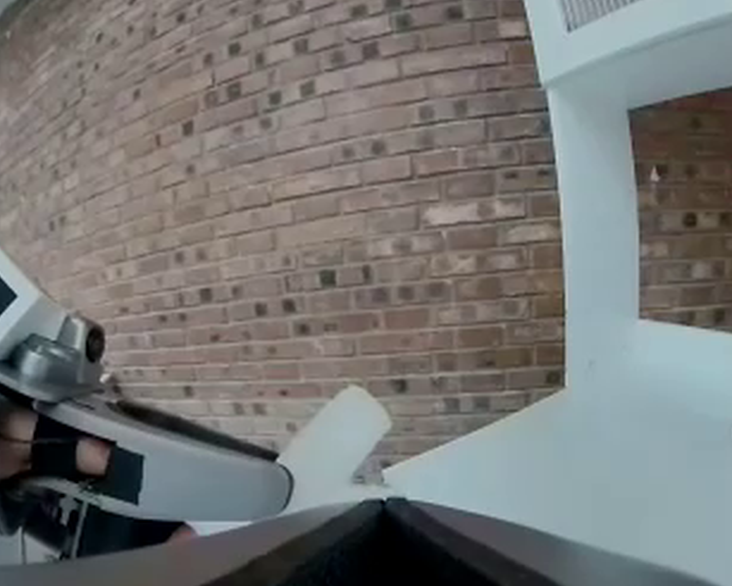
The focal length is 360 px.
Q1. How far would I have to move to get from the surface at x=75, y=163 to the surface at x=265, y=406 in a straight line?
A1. Approximately 1.12 meters.

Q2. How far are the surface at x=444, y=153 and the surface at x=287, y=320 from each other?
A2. Approximately 0.58 meters.

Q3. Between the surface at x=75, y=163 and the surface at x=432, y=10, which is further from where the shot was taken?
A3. The surface at x=75, y=163.

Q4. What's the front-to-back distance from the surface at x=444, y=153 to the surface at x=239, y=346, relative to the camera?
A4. Approximately 0.22 meters.

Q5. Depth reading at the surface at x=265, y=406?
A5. Approximately 1.03 meters.

